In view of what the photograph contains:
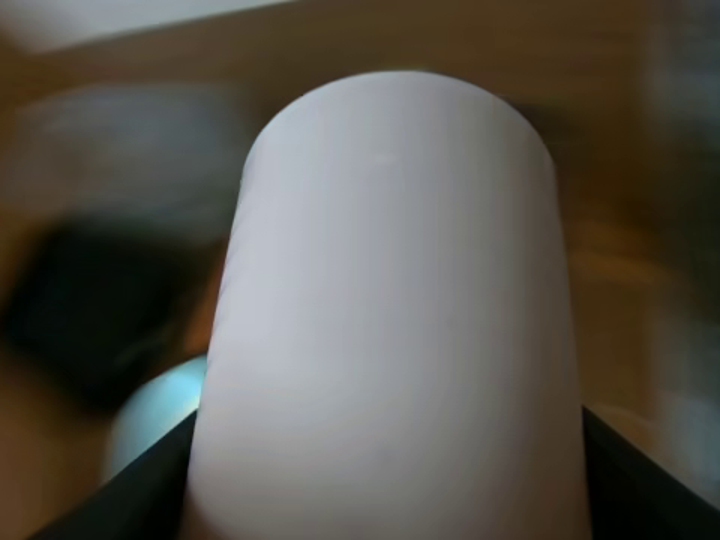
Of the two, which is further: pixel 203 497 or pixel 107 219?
pixel 107 219

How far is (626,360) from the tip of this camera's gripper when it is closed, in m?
0.284

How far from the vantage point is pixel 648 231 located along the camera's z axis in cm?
34.0

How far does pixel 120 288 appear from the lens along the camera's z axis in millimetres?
588

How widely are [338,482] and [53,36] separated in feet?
3.665

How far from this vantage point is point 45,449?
547 mm

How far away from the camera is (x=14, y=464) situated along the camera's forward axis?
561mm

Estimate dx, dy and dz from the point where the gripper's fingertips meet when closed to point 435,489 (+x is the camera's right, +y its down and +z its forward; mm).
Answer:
(2, -8, -37)

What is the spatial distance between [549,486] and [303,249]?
4.8cm

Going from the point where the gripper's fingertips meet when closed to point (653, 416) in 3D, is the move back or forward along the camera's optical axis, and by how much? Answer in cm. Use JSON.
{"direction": "forward", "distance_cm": 20.4}

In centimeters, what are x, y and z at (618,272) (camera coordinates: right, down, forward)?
(18.8, 0.2, 34.0)

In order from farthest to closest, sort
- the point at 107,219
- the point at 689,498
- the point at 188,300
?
1. the point at 107,219
2. the point at 188,300
3. the point at 689,498

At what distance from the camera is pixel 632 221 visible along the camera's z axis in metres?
0.348

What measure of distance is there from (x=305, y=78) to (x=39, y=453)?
1.678 feet

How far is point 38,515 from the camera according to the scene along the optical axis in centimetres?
51.6

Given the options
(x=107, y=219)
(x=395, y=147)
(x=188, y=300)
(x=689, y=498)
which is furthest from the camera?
(x=107, y=219)

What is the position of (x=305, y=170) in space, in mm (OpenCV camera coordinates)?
(-9, -16, 80)

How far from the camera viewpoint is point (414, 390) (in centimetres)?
6.1

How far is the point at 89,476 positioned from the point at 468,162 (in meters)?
0.559

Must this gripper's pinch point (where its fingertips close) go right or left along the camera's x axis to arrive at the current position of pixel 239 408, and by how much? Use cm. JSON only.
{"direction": "left", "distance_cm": 2.3}

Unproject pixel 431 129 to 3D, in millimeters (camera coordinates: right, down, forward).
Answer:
(12, -23, 80)

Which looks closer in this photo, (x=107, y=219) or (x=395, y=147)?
(x=395, y=147)

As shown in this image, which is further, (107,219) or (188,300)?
(107,219)

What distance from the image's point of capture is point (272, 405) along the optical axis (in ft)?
0.214

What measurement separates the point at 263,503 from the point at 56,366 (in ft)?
2.081

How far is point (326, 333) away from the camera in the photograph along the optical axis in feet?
0.215

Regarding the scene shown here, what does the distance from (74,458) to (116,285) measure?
0.191 m
